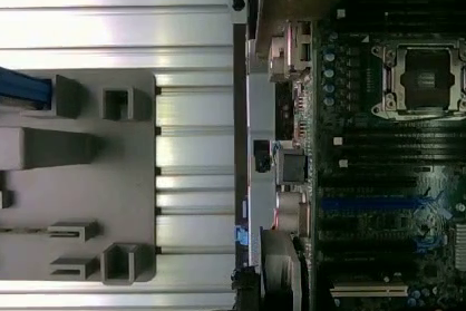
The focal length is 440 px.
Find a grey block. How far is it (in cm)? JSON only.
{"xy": [15, 148], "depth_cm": 28.9}
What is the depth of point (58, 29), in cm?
43.2
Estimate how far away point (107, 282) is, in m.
0.398
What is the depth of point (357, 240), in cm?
41.9
